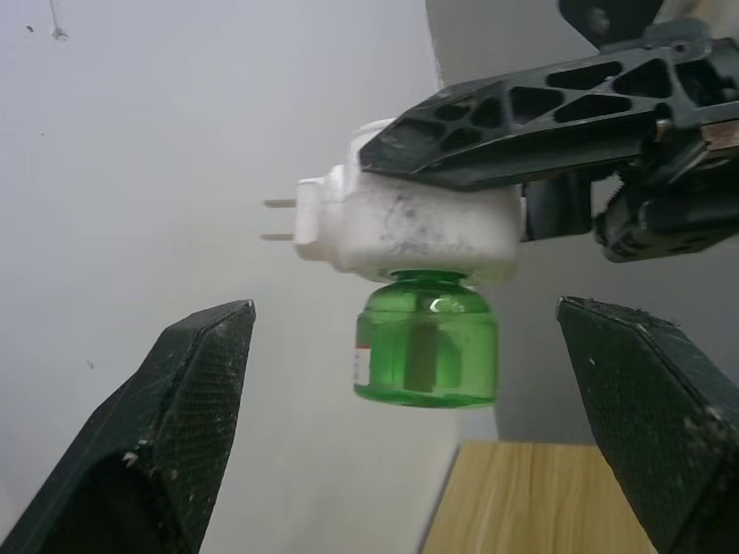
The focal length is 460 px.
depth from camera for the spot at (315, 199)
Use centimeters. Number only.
12.5
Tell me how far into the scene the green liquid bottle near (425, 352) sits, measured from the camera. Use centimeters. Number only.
11.8
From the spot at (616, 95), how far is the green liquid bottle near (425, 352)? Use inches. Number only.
2.9
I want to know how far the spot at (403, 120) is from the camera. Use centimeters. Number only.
11.5
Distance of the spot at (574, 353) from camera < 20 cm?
yes
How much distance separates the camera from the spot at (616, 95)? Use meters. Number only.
0.100
